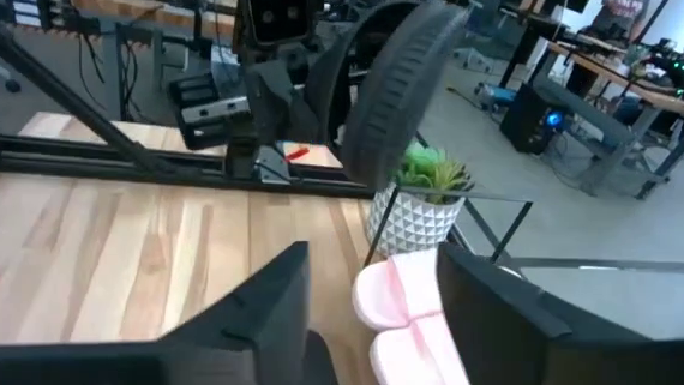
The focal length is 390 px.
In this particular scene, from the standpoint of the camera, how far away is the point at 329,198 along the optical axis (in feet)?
2.36

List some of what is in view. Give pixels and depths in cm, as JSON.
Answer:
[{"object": "pink slippers", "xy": [408, 325], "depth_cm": 43.9}]

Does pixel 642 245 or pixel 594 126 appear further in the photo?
pixel 594 126

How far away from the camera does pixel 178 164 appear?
2.151ft

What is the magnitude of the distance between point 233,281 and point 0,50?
40.4 centimetres

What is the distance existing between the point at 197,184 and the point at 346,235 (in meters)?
0.26

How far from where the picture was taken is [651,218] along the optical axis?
3035 millimetres

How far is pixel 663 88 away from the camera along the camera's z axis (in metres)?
2.81

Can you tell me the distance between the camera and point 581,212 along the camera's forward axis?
9.311 feet

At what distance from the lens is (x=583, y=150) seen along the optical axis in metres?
3.54

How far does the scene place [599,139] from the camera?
326.4 cm

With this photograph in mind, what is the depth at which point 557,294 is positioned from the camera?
2036 millimetres

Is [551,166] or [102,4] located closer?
[102,4]

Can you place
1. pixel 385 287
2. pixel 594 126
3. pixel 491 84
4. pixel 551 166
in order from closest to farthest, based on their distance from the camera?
pixel 385 287, pixel 594 126, pixel 551 166, pixel 491 84

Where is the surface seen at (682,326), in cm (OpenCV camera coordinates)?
(181.8, 71.9, 205.5)

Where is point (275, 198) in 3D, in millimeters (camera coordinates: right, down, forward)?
(-115, 10, 680)

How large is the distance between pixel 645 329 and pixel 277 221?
2.22 metres

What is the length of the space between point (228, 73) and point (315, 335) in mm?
298
